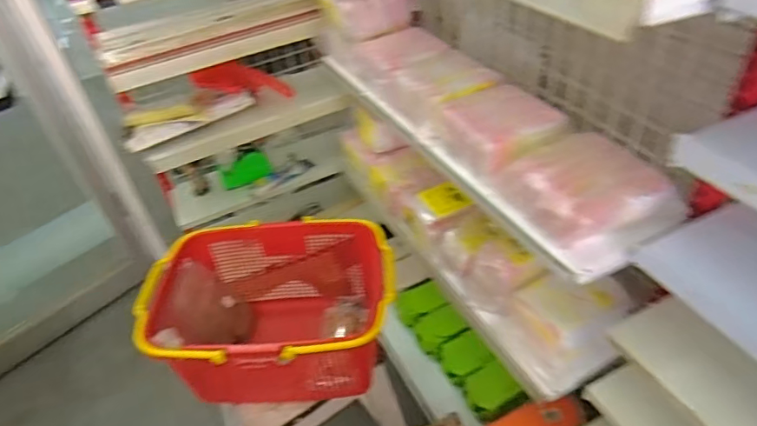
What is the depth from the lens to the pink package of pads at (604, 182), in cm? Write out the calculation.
Edges: (501, 191), (678, 191)
Real size across the line of sight ≈ 26.3 cm
Apparent size = 678 - 501 = 177 px
Focal length ≈ 500 px
Depth = focal length * real size / apparent size = 500 * 26.3 / 177 = 74.3 cm
